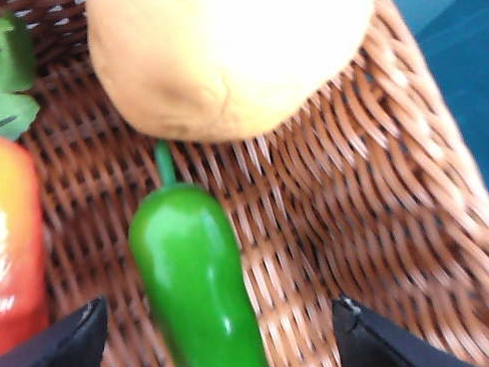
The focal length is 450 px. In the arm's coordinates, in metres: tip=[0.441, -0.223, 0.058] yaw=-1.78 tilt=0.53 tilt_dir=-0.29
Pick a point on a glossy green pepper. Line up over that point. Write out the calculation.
Glossy green pepper: pixel (199, 314)
Where the gripper would land: (221, 311)
Gap right in the picture ≈ -0.007 m
Gap up in the picture ≈ -0.001 m
Picture right, in the arm's axes = (cos(yaw), sin(yaw)) = (cos(-1.78), sin(-1.78)) = (-0.208, -0.978)
Picture up, in the arm's axes = (-sin(yaw), cos(yaw)) = (0.978, -0.208)
Move = gap right * picture right + gap up * picture up = -0.007 * (-0.208, -0.978) + (-0.001) * (0.978, -0.208) = (0.000, 0.007) m
Goal = tip + move = (0.441, -0.223) + (0.000, 0.007) = (0.441, -0.216) m
Distance to move = sqrt(0.000^2 + 0.007^2) = 0.007 m
Lined up already (within 0.02 m)? 0.007 < 0.02, so yes
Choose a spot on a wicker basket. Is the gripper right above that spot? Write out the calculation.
Wicker basket: pixel (365, 230)
Where the gripper would land: (221, 311)
Gap right in the picture ≈ 0.047 m
Gap up in the picture ≈ 0.025 m
Picture right, in the arm's axes = (cos(yaw), sin(yaw)) = (cos(-1.78), sin(-1.78)) = (-0.208, -0.978)
Picture up, in the arm's axes = (-sin(yaw), cos(yaw)) = (0.978, -0.208)
Move = gap right * picture right + gap up * picture up = 0.047 * (-0.208, -0.978) + 0.025 * (0.978, -0.208) = (0.015, -0.051) m
Goal = tip + move = (0.441, -0.223) + (0.015, -0.051) = (0.456, -0.274) m
Distance to move = sqrt(0.015^2 + (-0.051)^2) = 0.053 m
Lined up (within 0.02 m)? 0.053 >= 0.02, so no
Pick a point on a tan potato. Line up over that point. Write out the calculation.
Tan potato: pixel (224, 48)
Where the gripper would land: (221, 311)
Gap right in the picture ≈ -0.001 m
Gap up in the picture ≈ 0.061 m
Picture right, in the arm's axes = (cos(yaw), sin(yaw)) = (cos(-1.78), sin(-1.78)) = (-0.208, -0.978)
Picture up, in the arm's axes = (-sin(yaw), cos(yaw)) = (0.978, -0.208)
Move = gap right * picture right + gap up * picture up = -0.001 * (-0.208, -0.978) + 0.061 * (0.978, -0.208) = (0.060, -0.012) m
Goal = tip + move = (0.441, -0.223) + (0.060, -0.012) = (0.501, -0.235) m
Distance to move = sqrt(0.060^2 + (-0.012)^2) = 0.061 m
Lined up already (within 0.02 m)? 0.061 >= 0.02, so no
